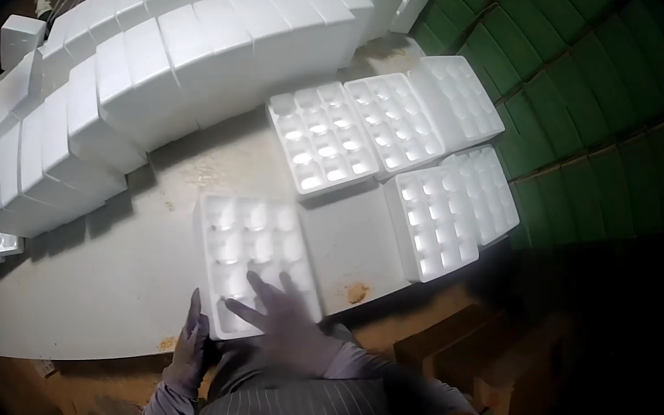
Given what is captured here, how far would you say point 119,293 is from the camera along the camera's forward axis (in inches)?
18.33

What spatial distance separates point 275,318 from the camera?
0.37 metres

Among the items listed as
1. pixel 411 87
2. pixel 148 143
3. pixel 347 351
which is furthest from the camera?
pixel 411 87

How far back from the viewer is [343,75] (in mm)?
672

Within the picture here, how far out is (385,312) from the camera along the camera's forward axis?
1447mm

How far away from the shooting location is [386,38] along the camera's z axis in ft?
2.49

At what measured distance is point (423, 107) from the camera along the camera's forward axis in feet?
2.11

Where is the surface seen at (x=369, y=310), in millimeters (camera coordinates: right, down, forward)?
(210, 543, 1384)

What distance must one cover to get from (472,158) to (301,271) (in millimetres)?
538

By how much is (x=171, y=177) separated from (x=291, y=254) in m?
0.34

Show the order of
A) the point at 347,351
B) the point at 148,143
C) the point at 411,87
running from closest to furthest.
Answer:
1. the point at 347,351
2. the point at 148,143
3. the point at 411,87

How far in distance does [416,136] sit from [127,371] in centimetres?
153.5

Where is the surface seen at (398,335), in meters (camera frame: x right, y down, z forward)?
(0.384, 0.704, 1.396)

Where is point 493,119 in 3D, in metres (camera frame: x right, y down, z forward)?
(0.434, -0.230, 0.617)

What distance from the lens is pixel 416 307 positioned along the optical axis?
4.971 ft

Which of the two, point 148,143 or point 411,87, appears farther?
point 411,87

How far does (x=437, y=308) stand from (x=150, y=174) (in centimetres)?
164.6

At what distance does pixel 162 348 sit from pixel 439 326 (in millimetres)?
1387

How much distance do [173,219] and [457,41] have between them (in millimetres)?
922

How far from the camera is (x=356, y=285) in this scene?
57.2cm

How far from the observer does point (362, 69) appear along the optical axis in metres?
0.72

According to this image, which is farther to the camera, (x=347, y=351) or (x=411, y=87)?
(x=411, y=87)
